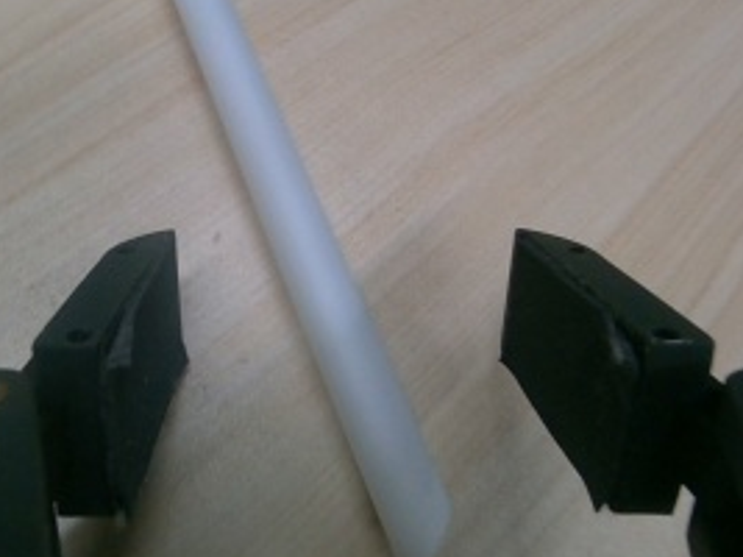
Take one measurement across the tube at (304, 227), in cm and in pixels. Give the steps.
True span ≈ 1.3 cm
Edges: (268, 242), (327, 218)
Apparent span = √((327 − 268)² + (242 − 218)²) = 64 px
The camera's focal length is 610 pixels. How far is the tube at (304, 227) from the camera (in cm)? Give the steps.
Depth = focal length × true span ÷ apparent span = 610 × 1.3 ÷ 64 = 12.4 cm
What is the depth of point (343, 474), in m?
0.107
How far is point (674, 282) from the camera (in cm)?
13.6
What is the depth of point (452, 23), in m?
0.157
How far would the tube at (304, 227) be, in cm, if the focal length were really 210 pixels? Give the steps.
Depth = focal length × true span ÷ apparent span = 210 × 1.3 ÷ 64 = 4.3 cm
